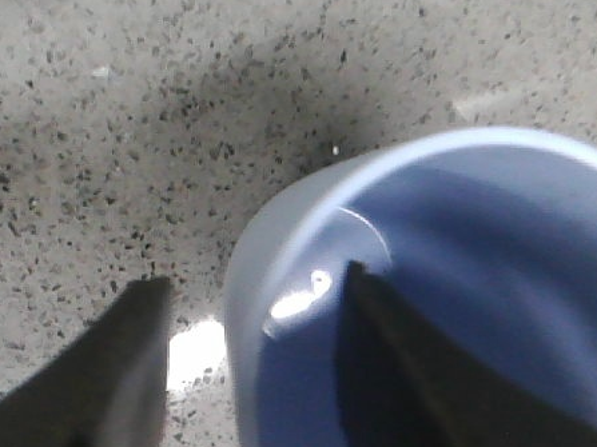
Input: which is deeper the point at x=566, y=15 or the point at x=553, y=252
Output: Farther: the point at x=566, y=15
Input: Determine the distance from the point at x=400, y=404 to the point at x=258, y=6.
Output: Roughly 5.4 inches in a straight line.
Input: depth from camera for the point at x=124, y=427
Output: 3.4 inches or so.
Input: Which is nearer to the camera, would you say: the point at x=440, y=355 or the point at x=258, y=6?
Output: The nearer one is the point at x=440, y=355.
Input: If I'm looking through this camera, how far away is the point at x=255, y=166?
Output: The camera is 7.7 inches from the point at x=255, y=166.
